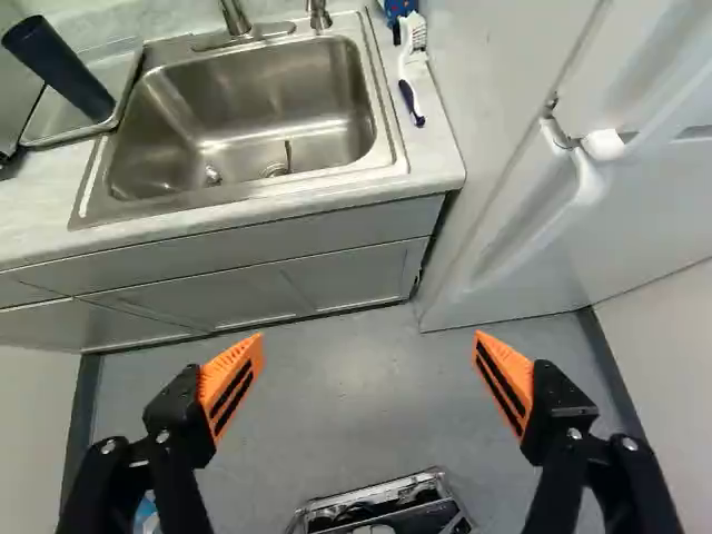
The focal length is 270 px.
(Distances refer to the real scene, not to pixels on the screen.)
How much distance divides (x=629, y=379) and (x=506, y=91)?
124.5 cm

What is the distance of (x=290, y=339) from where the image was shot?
1.226 meters

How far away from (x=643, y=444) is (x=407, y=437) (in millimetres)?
1140

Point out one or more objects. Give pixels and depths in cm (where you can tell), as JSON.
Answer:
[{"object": "steel sink", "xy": [256, 100], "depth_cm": 72.4}, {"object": "cup", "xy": [58, 70]}, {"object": "brush", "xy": [408, 92], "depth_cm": 49.8}, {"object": "shallow tray", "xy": [48, 125]}]

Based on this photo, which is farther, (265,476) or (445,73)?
(265,476)

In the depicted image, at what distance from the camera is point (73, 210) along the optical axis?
477 mm

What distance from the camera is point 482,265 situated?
0.480 meters

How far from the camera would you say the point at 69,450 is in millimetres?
1063

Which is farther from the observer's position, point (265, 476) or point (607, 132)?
point (265, 476)

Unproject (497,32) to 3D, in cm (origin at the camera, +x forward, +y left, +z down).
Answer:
(30.4, -15.4, -28.6)

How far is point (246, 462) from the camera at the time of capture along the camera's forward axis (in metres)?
1.061

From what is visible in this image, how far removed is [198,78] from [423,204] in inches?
25.76

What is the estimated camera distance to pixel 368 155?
480 mm

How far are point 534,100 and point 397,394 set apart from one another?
3.609ft

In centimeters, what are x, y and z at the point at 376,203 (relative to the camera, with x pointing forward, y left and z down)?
(49.2, -1.9, -13.7)

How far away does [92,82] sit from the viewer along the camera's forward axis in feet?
1.733

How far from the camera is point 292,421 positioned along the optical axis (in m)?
1.109

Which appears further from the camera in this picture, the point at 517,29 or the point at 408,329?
the point at 408,329
